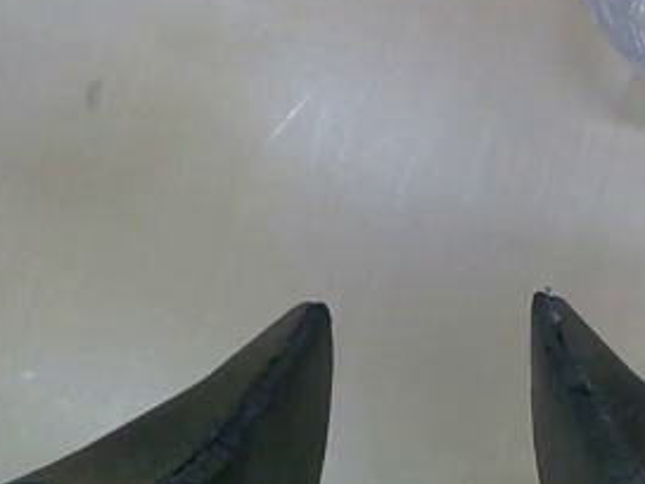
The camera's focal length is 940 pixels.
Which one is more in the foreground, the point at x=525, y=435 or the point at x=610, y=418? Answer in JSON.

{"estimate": "point at x=610, y=418"}

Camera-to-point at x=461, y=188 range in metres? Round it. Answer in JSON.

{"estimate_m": 0.29}

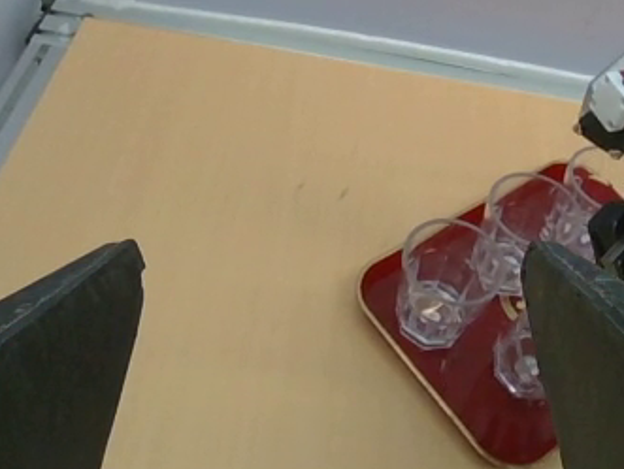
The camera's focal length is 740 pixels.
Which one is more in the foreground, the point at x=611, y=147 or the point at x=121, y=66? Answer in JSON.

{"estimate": "point at x=611, y=147"}

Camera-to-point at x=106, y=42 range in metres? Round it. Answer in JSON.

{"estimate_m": 0.65}

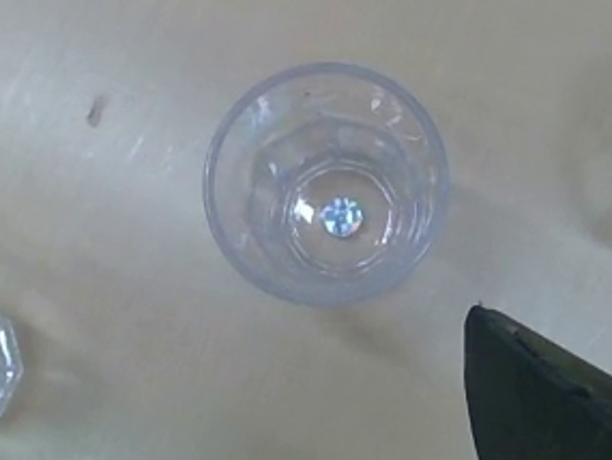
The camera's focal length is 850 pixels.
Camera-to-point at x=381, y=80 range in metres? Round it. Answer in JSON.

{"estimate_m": 0.29}

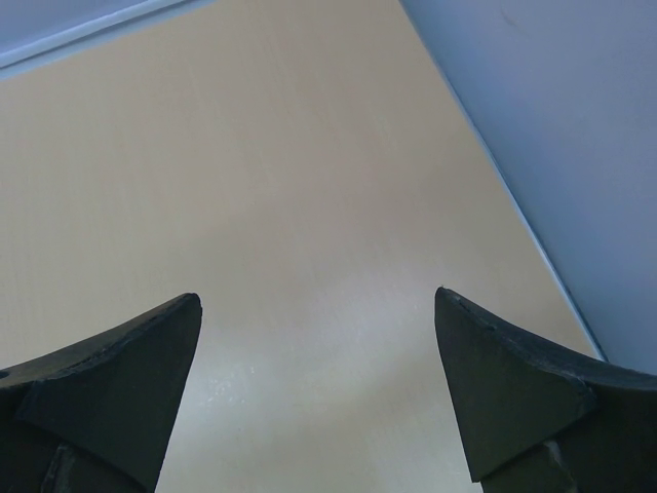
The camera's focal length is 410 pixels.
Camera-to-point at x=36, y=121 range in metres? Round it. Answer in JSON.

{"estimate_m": 0.43}

